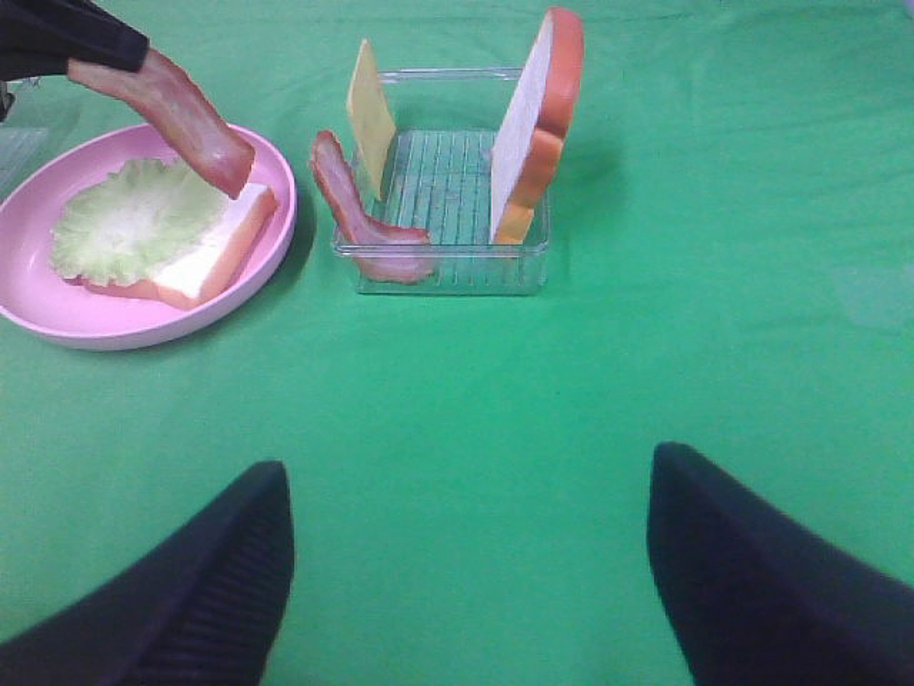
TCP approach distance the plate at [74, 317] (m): 0.339
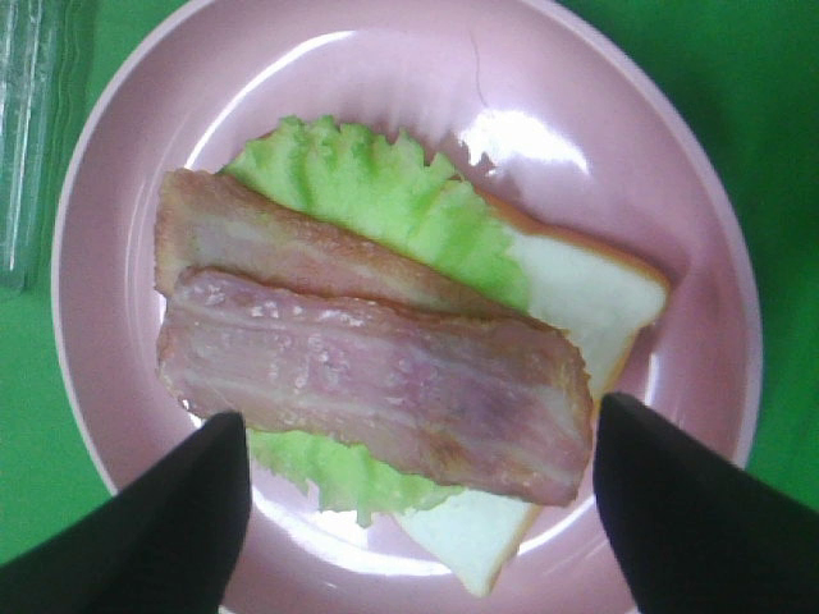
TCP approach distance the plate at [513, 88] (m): 0.091
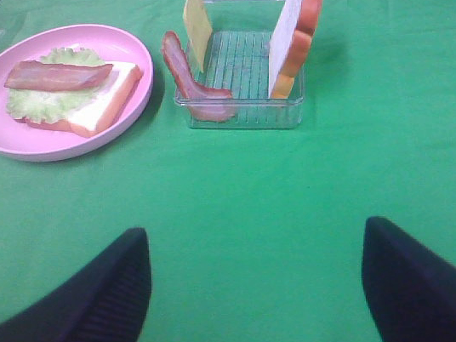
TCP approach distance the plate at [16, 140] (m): 0.342
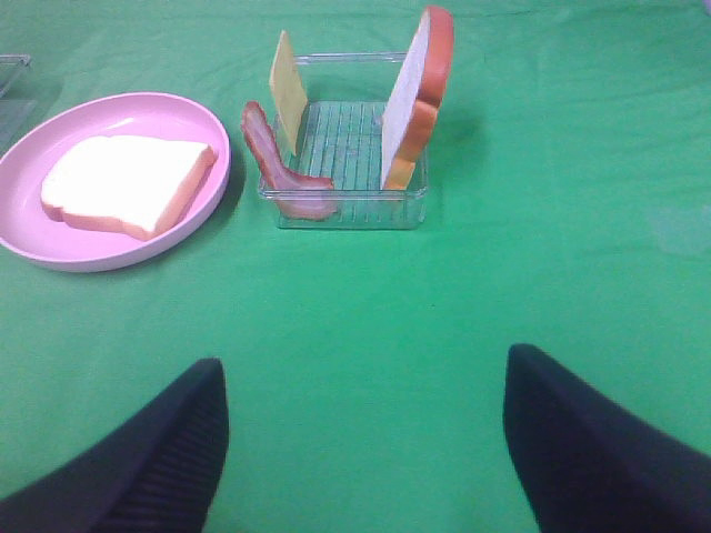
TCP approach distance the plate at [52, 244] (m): 0.341
